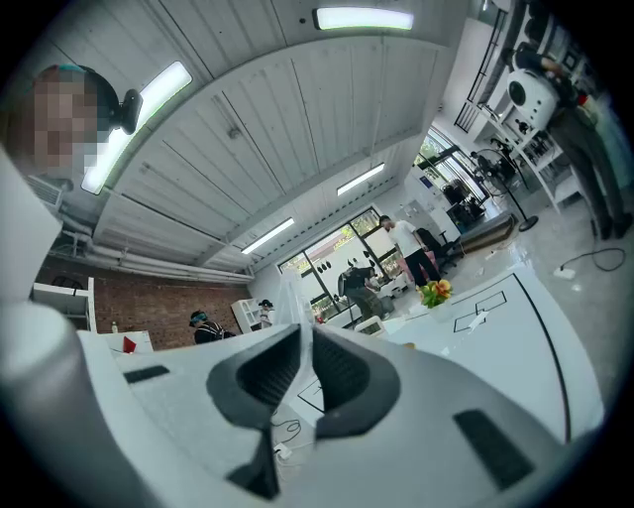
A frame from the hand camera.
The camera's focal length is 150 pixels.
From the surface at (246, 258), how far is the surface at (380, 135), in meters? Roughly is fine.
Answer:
4.09 meters.
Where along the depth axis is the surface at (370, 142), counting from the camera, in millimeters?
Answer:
2317 millimeters.
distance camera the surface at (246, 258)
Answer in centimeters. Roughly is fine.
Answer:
372 centimeters.
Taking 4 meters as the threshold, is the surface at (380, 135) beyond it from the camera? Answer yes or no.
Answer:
No.
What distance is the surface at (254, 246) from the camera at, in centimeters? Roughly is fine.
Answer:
275 centimeters.
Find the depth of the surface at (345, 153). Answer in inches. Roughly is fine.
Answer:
91 inches.
